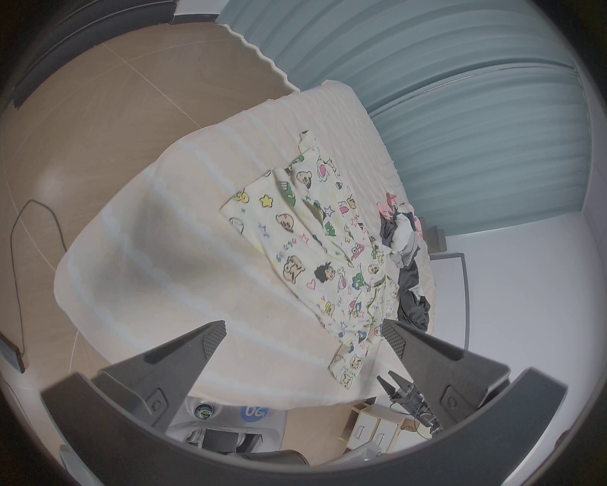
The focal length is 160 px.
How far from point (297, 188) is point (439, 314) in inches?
71.16

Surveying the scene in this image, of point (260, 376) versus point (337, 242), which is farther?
point (337, 242)

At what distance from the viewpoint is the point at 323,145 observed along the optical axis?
43.3cm

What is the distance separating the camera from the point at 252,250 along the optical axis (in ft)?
0.758

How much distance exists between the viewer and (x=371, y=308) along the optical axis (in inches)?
17.93

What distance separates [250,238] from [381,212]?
58.8 cm

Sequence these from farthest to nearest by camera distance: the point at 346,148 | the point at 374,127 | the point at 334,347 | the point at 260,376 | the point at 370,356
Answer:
the point at 374,127 > the point at 346,148 > the point at 370,356 > the point at 334,347 > the point at 260,376

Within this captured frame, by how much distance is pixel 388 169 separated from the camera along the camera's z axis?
93.2cm

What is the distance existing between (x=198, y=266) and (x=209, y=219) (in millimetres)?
62

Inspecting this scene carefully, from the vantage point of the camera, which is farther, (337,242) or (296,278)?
(337,242)

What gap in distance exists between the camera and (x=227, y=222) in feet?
0.699

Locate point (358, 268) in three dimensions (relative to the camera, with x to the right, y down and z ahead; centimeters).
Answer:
(15.1, 7.0, 43.5)

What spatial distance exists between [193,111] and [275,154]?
0.684m

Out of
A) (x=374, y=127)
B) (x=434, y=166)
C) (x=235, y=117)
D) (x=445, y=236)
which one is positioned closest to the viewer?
(x=235, y=117)

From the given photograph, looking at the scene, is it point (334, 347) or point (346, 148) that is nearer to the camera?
point (334, 347)

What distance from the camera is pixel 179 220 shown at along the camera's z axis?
171 millimetres

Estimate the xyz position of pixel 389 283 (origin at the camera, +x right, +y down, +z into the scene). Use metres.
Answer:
(0.296, 0.140, 0.518)

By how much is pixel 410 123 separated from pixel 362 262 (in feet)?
4.392

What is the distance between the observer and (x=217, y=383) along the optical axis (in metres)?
0.159

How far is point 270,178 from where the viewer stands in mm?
273

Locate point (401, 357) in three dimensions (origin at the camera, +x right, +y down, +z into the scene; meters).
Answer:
(0.053, 0.062, 0.069)

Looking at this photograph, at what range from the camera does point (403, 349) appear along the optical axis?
0.068m

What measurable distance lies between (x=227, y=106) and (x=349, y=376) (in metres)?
1.250
